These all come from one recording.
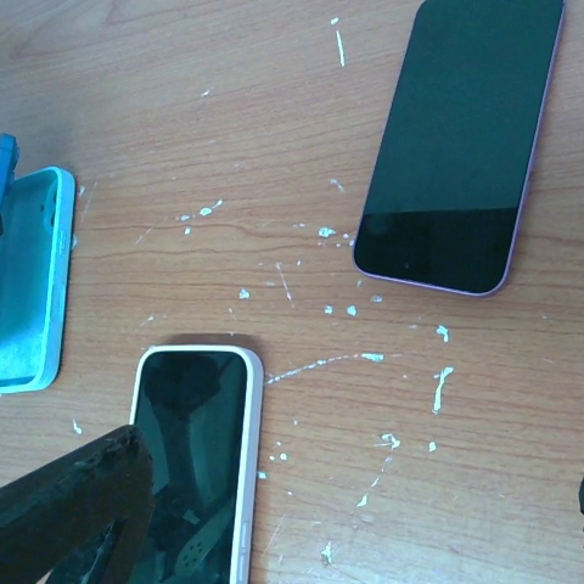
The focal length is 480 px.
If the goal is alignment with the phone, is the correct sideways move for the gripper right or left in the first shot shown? Right.
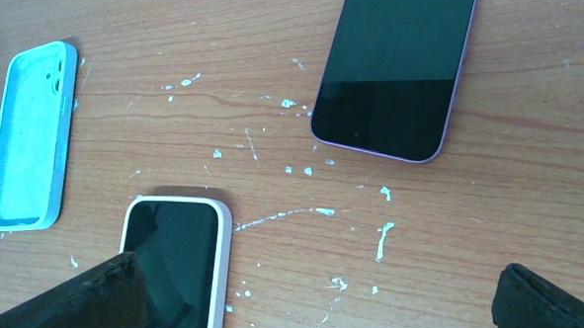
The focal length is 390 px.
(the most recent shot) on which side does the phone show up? Right.
